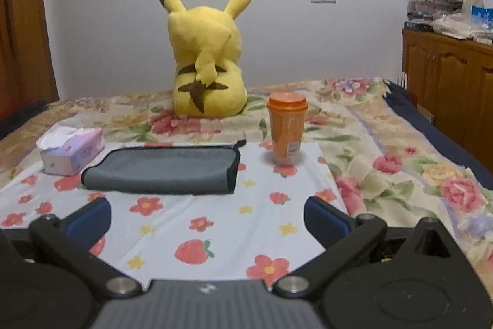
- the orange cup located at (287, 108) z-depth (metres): 0.53
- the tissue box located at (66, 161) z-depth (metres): 0.58
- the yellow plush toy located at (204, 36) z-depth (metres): 0.82
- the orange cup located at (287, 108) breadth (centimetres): 7
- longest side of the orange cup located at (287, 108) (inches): 6
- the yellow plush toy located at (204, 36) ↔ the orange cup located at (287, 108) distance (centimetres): 40
